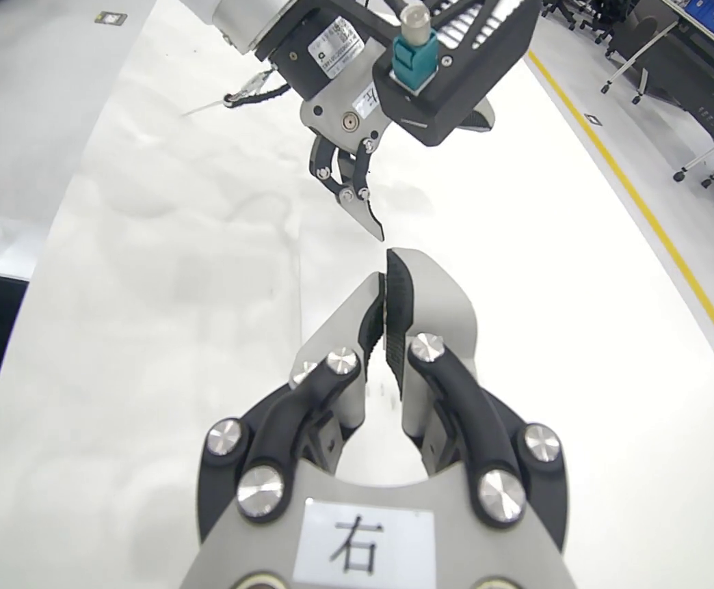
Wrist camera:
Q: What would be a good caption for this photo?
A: A pair of robot grippers meet above a bare white table.
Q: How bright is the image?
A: Very bright, with washed-out whites.
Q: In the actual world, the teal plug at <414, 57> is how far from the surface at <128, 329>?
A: 22.7 centimetres
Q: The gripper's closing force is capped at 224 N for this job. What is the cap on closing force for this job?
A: The closing force is capped at 224 N.
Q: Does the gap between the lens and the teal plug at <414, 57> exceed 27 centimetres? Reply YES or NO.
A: NO
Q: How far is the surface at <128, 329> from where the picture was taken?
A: 21.4 centimetres
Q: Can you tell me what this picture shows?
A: Two robot grippers face each other over a white surface, with a grey floor, a yellow line and some office furniture in the background.
